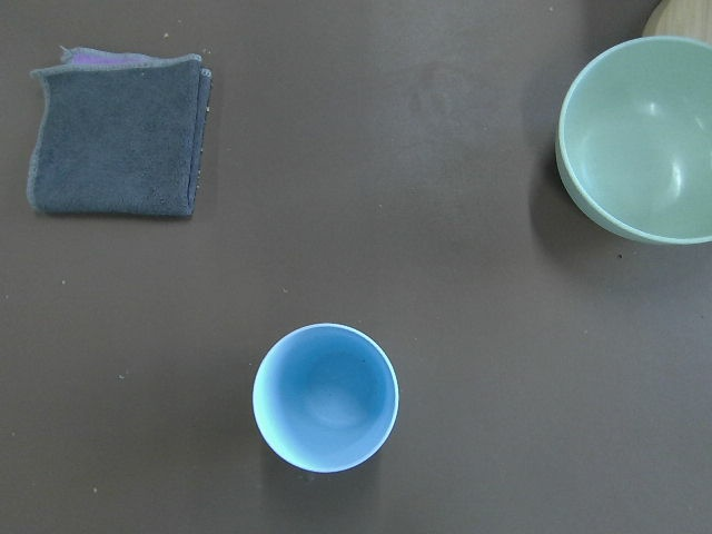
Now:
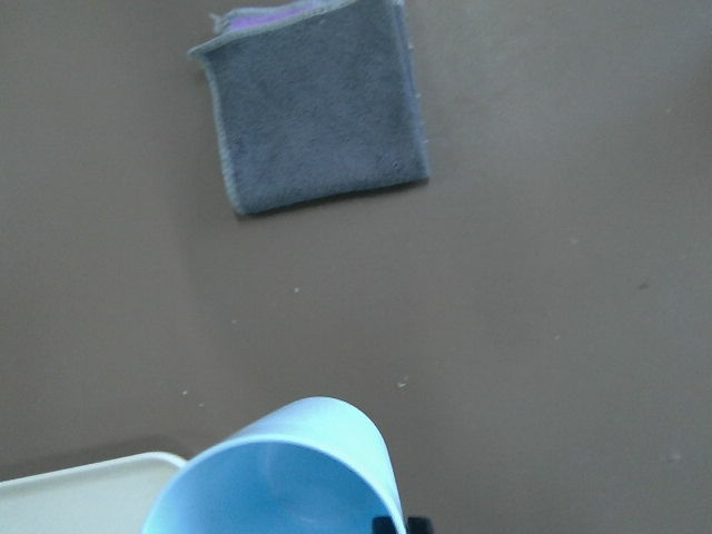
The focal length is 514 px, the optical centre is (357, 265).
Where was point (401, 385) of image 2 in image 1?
[120, 377]
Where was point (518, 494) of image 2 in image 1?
[186, 485]
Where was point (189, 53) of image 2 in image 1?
[32, 73]
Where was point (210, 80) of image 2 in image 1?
[45, 98]
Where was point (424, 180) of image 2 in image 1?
[185, 217]
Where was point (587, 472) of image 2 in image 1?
[244, 478]
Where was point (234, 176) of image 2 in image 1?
[36, 178]
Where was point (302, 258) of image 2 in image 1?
[75, 257]
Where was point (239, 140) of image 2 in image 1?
[50, 151]
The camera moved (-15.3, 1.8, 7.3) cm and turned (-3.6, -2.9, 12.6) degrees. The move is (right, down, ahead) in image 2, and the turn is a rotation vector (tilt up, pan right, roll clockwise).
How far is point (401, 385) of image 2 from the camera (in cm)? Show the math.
Match in image 1: (120, 377)
Lens distortion: small
With the camera's turn undone = (120, 377) rotated by (3.6, 2.9, -12.6) degrees = (179, 386)
Disparity in x = 179 - 401 = -222 px
Pixels from centre = 179 - 357 = -178 px
Depth = (focal length × move right - pixels from centre × move ahead) / disparity = (514 × (-15.3) - (-178) × 7.3) / (-222) = (-7864.2 - (-1299.4)) / (-222) = -6564.8 / (-222) = 29.6 cm
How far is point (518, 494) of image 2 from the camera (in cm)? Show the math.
Match in image 1: (186, 485)
Lens distortion: small
With the camera's turn undone = (186, 485) rotated by (3.6, 2.9, -12.6) degrees = (265, 473)
Disparity in x = 265 - 518 = -253 px
Pixels from centre = 265 - 357 = -92 px
Depth = (focal length × move right - pixels from centre × move ahead) / disparity = (514 × (-15.3) - (-92) × 7.3) / (-253) = (-7864.2 - (-671.6)) / (-253) = -7192.6 / (-253) = 28.4 cm
